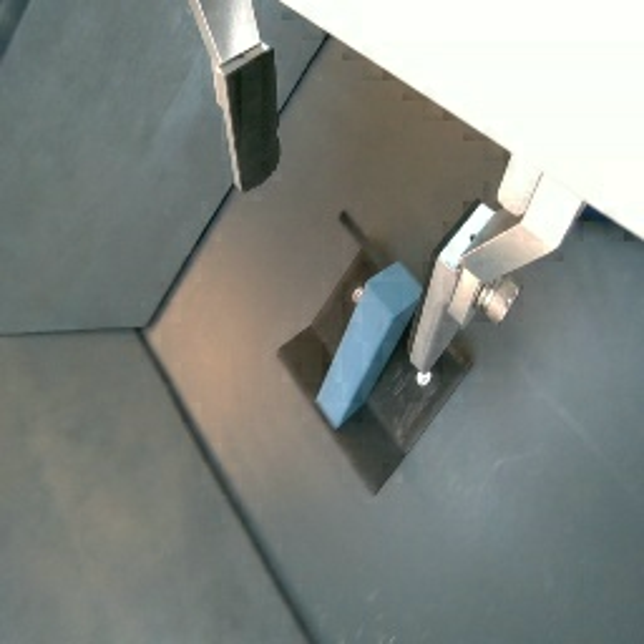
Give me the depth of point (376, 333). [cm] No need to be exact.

26 cm

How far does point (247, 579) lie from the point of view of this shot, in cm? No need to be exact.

35 cm

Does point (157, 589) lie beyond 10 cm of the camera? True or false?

true

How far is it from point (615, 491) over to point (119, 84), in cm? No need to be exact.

48 cm

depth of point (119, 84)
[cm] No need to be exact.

36 cm

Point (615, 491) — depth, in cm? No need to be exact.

27 cm

